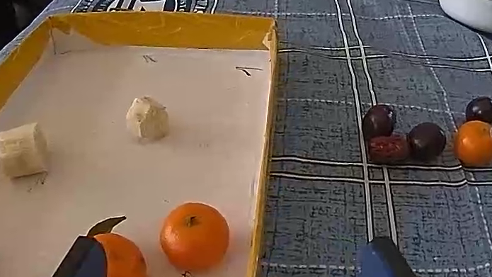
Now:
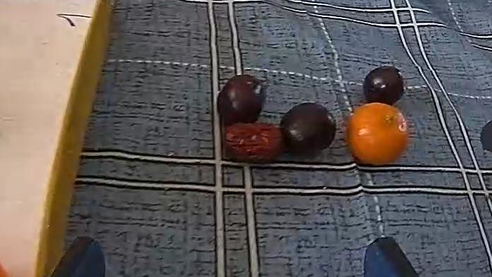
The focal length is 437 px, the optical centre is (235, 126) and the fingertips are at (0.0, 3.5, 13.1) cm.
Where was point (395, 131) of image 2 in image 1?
[489, 141]
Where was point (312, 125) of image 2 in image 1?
[429, 138]
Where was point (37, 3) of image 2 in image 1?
[216, 58]
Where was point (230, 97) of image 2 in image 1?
[371, 120]
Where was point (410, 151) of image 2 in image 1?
out of view
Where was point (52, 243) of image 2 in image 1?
[260, 210]
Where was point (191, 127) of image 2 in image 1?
[344, 142]
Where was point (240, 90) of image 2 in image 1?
[378, 115]
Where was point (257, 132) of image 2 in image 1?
[392, 142]
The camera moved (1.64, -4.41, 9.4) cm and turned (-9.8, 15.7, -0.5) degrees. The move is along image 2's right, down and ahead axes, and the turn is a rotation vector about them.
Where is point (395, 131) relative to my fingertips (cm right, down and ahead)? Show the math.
In image 1: (489, 141)
Lens distortion: noticeable, but triangulation still works here
With the camera's turn undone = (489, 141) rotated by (9.8, -15.7, 0.5) degrees = (349, 69)
Shift in y = 69 - 131 = -62 px
Pixels from centre = 69 - 126 = -57 px
Depth = (focal length × move down - pixels from centre × move ahead) / shift = (437 × (-4.41) - (-57) × 9.4) / (-62) = (-1927.17 - (-535.8)) / (-62) = -1391.37 / (-62) = 22.4 cm
Right of the camera ≈ 8.6 cm
Down from the camera ≈ 0.3 cm
Offset = (right, down, depth) - fingertips = (8.6, 0.3, 22.4) - (0.0, 3.5, 13.1) = (8.6, -3.2, 9.3) cm
Between the fingers? no
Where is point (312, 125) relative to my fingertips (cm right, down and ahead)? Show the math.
In image 1: (429, 138)
Lens distortion: noticeable, but triangulation still works here
With the camera's turn undone = (429, 138) rotated by (9.8, -15.7, 0.5) degrees = (299, 65)
Shift in y = 65 - 125 = -60 px
Pixels from centre = 65 - 126 = -61 px
Depth = (focal length × move down - pixels from centre × move ahead) / shift = (437 × (-4.41) - (-61) × 9.4) / (-60) = (-1927.17 - (-573.4)) / (-60) = -1353.77 / (-60) = 22.6 cm
Right of the camera = (x - centre x) × depth / focal length = (312 - 235) × 22.6 / 437 = 4.0 cm
Down from the camera = (y - centre y) × depth / focal length = (125 - 126) × 22.6 / 437 = -0.1 cm
Offset = (right, down, depth) - fingertips = (4.0, -0.1, 22.6) - (0.0, 3.5, 13.1) = (4.0, -3.6, 9.5) cm
Between the fingers? no
